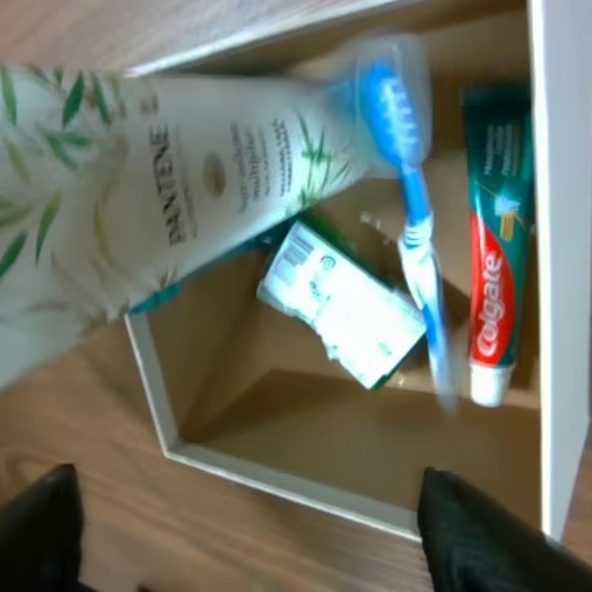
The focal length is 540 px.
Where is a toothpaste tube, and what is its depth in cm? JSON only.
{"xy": [497, 125], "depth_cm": 21.9}
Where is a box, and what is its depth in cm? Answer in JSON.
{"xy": [267, 418], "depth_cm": 29.9}
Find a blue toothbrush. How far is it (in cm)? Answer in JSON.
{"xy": [385, 101], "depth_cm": 20.2}
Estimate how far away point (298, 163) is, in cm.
18.5
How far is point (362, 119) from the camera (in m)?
0.21
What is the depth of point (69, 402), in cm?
54.8
